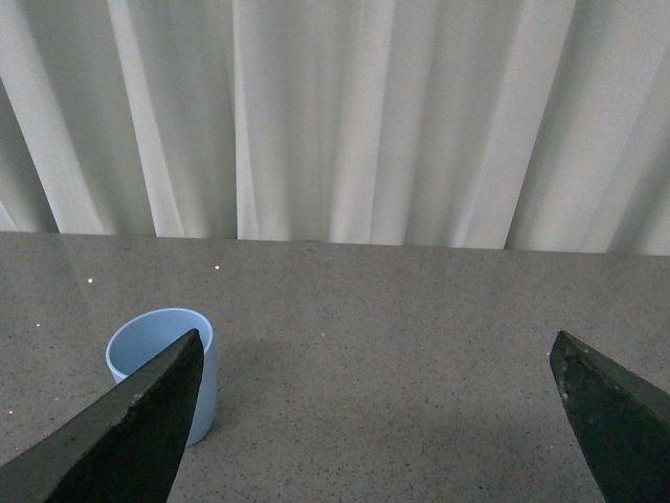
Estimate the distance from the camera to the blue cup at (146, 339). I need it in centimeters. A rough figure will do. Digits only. 36
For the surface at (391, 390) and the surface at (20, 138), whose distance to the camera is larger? surface at (20, 138)
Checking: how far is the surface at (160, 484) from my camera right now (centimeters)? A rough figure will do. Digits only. 8
